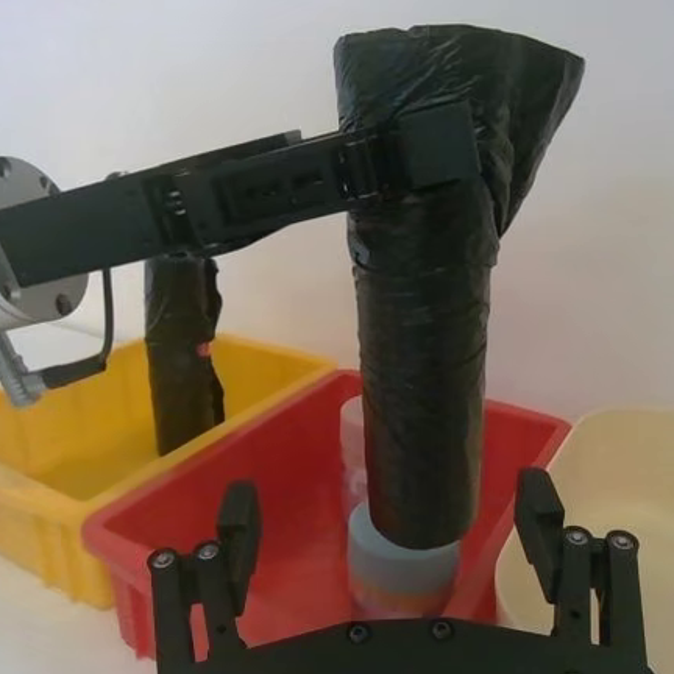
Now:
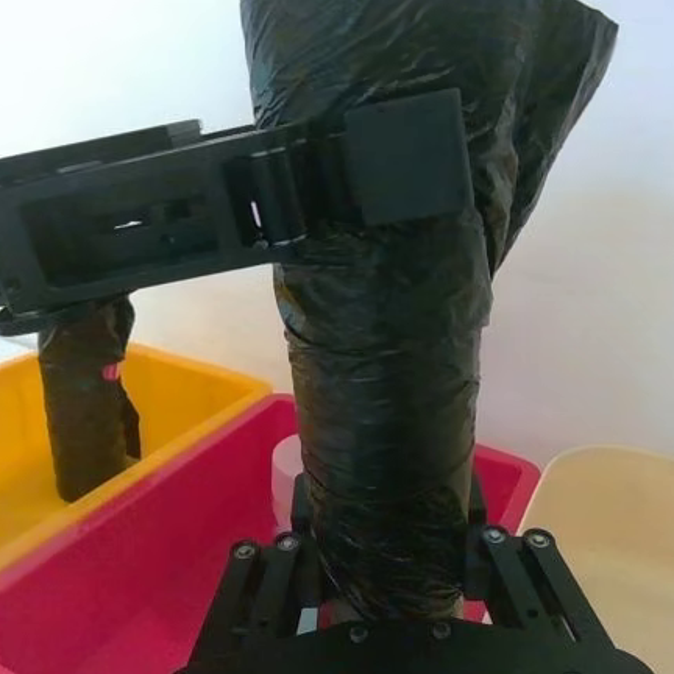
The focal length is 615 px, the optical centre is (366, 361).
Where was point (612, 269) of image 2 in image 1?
[633, 251]
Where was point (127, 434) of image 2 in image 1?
[214, 405]
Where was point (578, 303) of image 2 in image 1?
[604, 283]
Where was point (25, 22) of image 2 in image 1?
[123, 63]
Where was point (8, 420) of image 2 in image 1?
[115, 395]
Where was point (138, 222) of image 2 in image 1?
[274, 192]
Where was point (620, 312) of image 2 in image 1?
[642, 290]
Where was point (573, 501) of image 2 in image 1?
[601, 455]
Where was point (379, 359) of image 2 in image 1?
[419, 280]
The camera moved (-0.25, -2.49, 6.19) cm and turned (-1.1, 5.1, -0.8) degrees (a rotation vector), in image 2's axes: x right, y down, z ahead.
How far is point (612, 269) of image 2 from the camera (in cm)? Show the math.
Same point in image 1: (633, 251)
Lens distortion: small
Without the rotation = (633, 251) rotated by (1.1, -5.1, 0.8) degrees = (573, 246)
Disparity in x = 573 − 612 = -39 px
Pixels from centre = 573 − 366 = 207 px
Depth = (focal length × move right − pixels from centre × move ahead) ÷ disparity = (615 × (-0.25) − 207 × 6.19) ÷ (-39) = (-153.75 − 1281.33) ÷ (-39) = -1435.08 ÷ (-39) = 36.8 cm
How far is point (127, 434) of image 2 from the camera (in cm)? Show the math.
Same point in image 1: (214, 405)
Lens distortion: small
Without the rotation = (214, 405) rotated by (1.1, -5.1, 0.8) degrees = (154, 392)
Disparity in y = 392 − 434 = -42 px
Pixels from centre = 392 − 361 = 31 px
Depth = (focal length × move down − pixels from centre × move ahead) ÷ disparity = (615 × (-2.49) − 31 × 6.19) ÷ (-42) = (-1531.35 − 191.89) ÷ (-42) = -1723.24 ÷ (-42) = 41.0 cm
